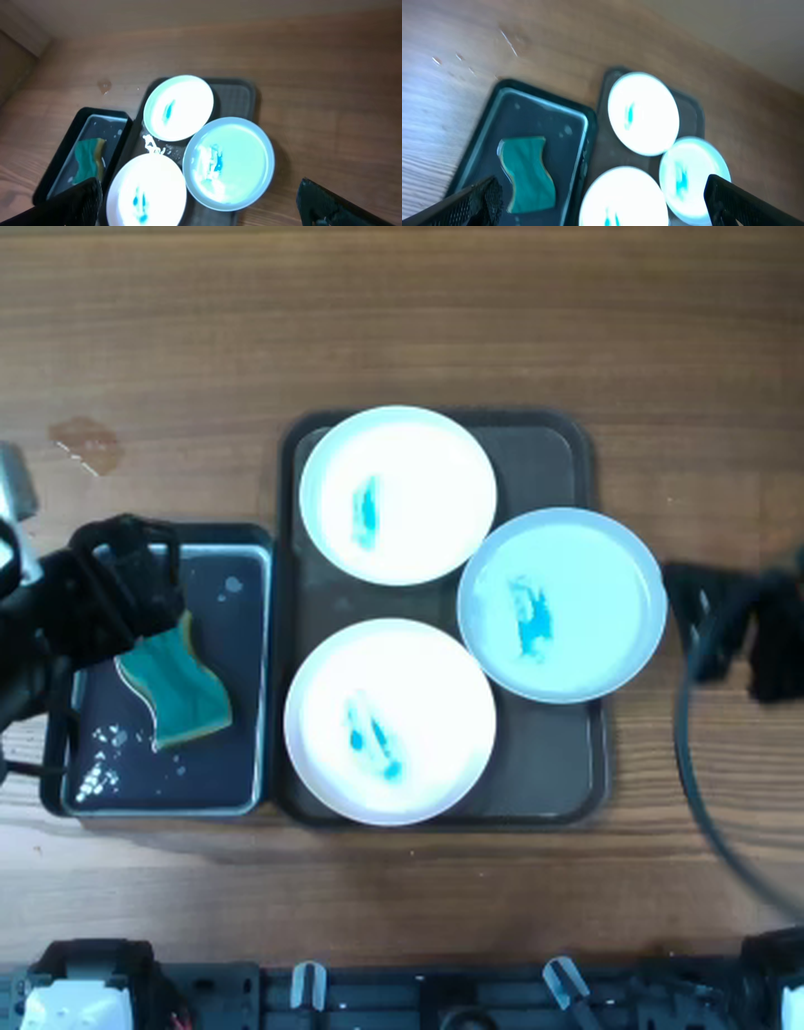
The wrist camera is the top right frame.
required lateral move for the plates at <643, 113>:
right
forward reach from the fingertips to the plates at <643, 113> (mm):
352
